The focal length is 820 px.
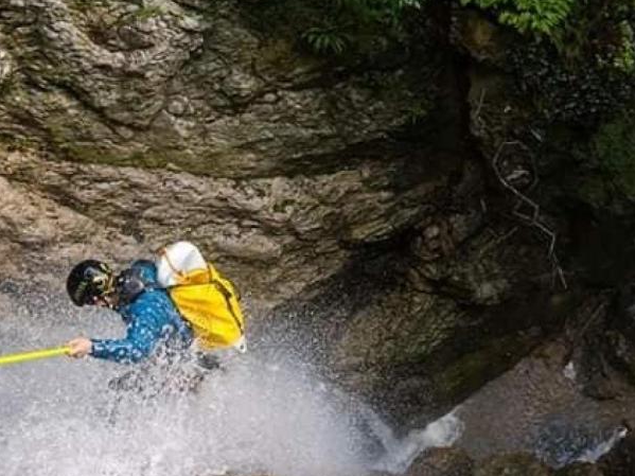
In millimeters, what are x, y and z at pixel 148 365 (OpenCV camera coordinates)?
(-1685, 1273, 8124)

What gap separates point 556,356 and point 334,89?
5.23 m

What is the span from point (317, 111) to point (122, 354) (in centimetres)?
366

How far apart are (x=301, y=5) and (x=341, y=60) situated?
0.71m

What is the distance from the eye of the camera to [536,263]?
1017 centimetres

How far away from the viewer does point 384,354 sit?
1049 cm

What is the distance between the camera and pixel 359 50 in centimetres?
855

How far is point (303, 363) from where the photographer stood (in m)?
10.1

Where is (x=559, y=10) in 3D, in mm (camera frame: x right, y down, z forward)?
(2223, -2107, 7837)

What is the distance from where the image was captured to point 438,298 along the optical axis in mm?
10383

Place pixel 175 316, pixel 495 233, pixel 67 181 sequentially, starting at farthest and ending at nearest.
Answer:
pixel 495 233
pixel 67 181
pixel 175 316

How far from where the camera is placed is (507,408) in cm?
1141

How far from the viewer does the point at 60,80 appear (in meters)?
7.71

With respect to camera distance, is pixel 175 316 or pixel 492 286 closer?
pixel 175 316

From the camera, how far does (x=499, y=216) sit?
9854mm

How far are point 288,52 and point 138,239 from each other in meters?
2.52

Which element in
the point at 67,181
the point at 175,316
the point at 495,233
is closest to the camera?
the point at 175,316

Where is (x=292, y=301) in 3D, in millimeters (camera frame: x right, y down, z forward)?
(-307, 759, 9822)

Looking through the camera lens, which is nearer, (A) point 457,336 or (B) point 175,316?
(B) point 175,316

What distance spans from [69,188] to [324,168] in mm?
2799

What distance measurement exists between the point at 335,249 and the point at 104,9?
386 cm

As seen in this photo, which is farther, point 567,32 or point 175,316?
point 567,32

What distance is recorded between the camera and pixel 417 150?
9.52 meters
